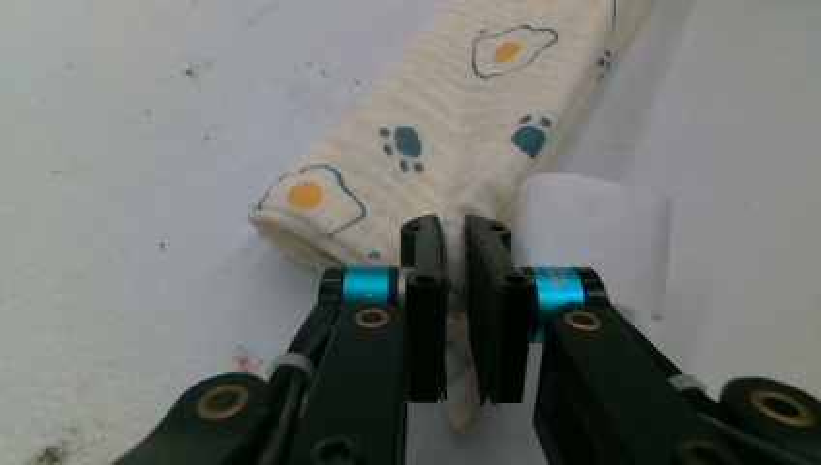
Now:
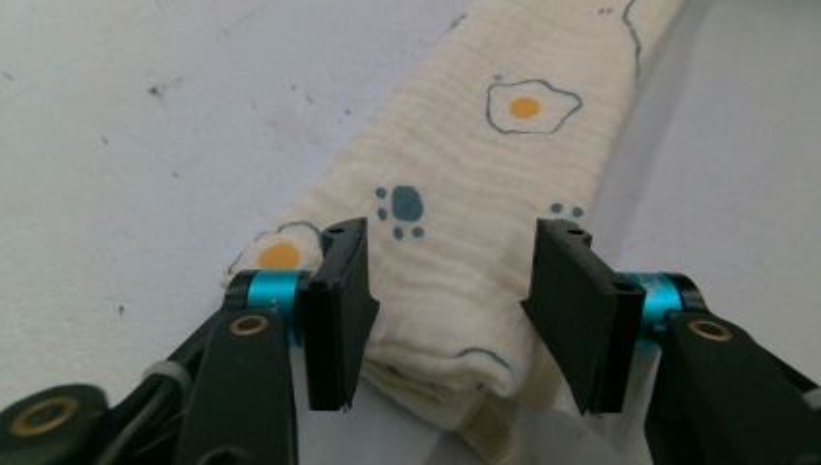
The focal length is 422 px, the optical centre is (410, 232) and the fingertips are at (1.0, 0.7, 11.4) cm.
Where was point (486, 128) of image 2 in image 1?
[472, 77]
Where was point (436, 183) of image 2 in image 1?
[431, 125]
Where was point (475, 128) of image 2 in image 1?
[462, 79]
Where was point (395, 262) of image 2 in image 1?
[406, 191]
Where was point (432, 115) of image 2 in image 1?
[424, 69]
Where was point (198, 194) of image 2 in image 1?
[226, 153]
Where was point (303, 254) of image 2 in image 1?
[325, 190]
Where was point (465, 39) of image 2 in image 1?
[451, 5]
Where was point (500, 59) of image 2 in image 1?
[484, 16]
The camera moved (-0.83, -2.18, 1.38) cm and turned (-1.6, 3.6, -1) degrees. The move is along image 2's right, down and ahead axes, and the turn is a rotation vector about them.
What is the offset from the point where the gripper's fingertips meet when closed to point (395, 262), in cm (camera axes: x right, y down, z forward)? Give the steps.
Same point in image 1: (406, 191)
Lens distortion: small
With the camera's turn undone = (406, 191) rotated by (1.6, -3.6, 1) degrees = (380, 179)
Parallax in y = 179 - 262 = -83 px
Pixels from centre = 179 - 232 = -53 px
Depth = (focal length * move down - pixels from centre * move ahead) / parallax = (422 * (-2.18) - (-53) * 1.38) / (-83) = (-919.96 - (-73.14)) / (-83) = -846.82 / (-83) = 10.2 cm
Right of the camera = (x - centre x) * depth / focal length = (395 - 410) * 10.2 / 422 = -0.4 cm
Down from the camera = (y - centre y) * depth / focal length = (262 - 232) * 10.2 / 422 = 0.7 cm
Offset = (right, down, depth) - fingertips = (-0.4, 0.7, 10.2) - (1.0, 0.7, 11.4) = (-1.4, 0.0, -1.2) cm
Would the fingertips close on that exact spot? yes
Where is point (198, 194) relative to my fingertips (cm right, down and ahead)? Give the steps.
Same point in image 1: (226, 153)
Lens distortion: small
With the camera's turn undone = (226, 153) rotated by (1.6, -3.6, 1) degrees = (194, 135)
Parallax in y = 135 - 194 = -59 px
Pixels from centre = 135 - 232 = -97 px
Depth = (focal length * move down - pixels from centre * move ahead) / parallax = (422 * (-2.18) - (-97) * 1.38) / (-59) = (-919.96 - (-133.86)) / (-59) = -786.1 / (-59) = 13.3 cm
Right of the camera = (x - centre x) * depth / focal length = (198 - 410) * 13.3 / 422 = -6.7 cm
Down from the camera = (y - centre y) * depth / focal length = (194 - 232) * 13.3 / 422 = -1.2 cm
Offset = (right, down, depth) - fingertips = (-6.7, -1.2, 13.3) - (1.0, 0.7, 11.4) = (-7.7, -1.9, 1.9) cm
Would the fingertips close on that exact spot? no
